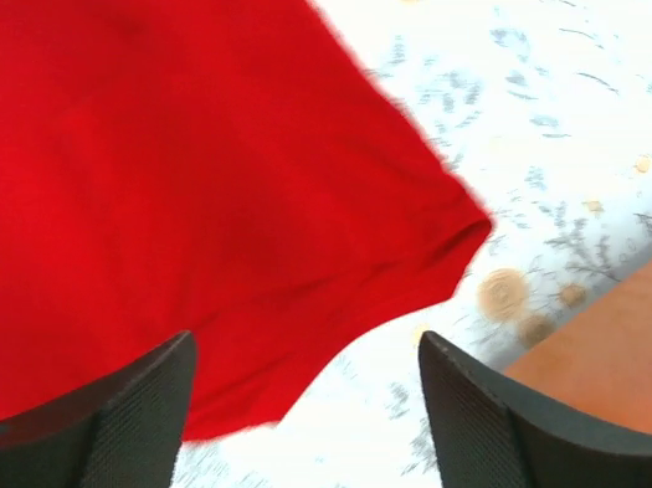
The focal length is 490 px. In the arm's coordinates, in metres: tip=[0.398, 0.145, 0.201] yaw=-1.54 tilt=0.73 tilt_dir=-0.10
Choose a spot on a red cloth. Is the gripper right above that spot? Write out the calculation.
Red cloth: at (154, 155)
Spot straight below the gripper: (279, 265)
Gap right in the picture ≈ -0.080 m
Gap up in the picture ≈ 0.071 m
Picture right, in the arm's axes = (cos(yaw), sin(yaw)) = (cos(-1.54), sin(-1.54)) = (0.031, -1.000)
Picture up, in the arm's axes = (-sin(yaw), cos(yaw)) = (1.000, 0.031)
Move = gap right × picture right + gap up × picture up = -0.080 × (0.031, -1.000) + 0.071 × (1.000, 0.031) = (0.069, 0.082) m
Goal = tip + move = (0.398, 0.145) + (0.069, 0.082) = (0.467, 0.227) m
Distance to move = √(0.069² + 0.082²) = 0.107 m
Lined up (within 0.02 m)? 0.107 ≥ 0.02, so no
